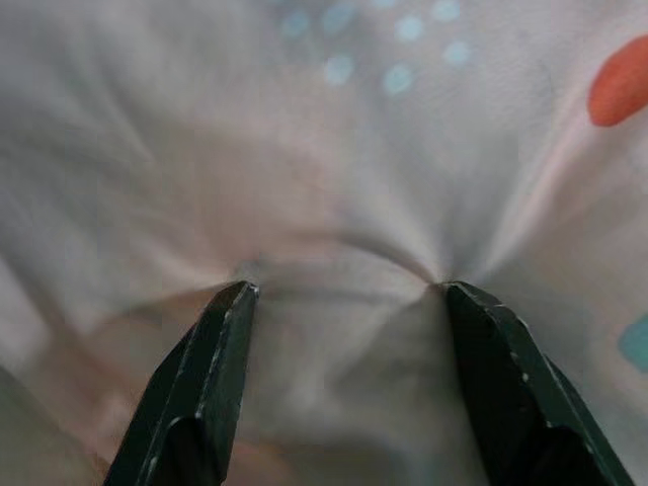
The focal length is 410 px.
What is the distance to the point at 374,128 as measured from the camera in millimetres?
97

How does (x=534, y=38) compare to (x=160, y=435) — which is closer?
(x=160, y=435)

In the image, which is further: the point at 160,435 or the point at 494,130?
the point at 494,130

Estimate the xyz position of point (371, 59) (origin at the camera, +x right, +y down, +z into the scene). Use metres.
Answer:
(0.010, -0.041, 0.092)

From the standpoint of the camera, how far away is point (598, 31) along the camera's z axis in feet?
0.311

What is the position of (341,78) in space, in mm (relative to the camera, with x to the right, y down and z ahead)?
(3, -37, 93)

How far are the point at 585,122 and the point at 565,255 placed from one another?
0.107 ft

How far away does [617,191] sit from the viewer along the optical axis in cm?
9.7

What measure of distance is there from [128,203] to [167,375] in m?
0.051

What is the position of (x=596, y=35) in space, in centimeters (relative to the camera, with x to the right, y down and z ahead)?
(6.2, -4.8, 9.5)

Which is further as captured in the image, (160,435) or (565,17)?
(565,17)

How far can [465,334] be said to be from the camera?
0.097 m

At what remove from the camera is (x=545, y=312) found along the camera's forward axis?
10.2 centimetres

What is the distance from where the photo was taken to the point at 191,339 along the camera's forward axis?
8.1 cm

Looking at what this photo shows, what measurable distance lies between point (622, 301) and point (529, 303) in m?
0.021

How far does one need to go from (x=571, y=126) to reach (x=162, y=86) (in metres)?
0.096

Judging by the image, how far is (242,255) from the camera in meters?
0.109

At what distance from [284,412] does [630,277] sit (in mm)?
90

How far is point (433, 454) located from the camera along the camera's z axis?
91 millimetres

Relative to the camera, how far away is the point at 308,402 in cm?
9.9

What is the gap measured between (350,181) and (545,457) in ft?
0.227
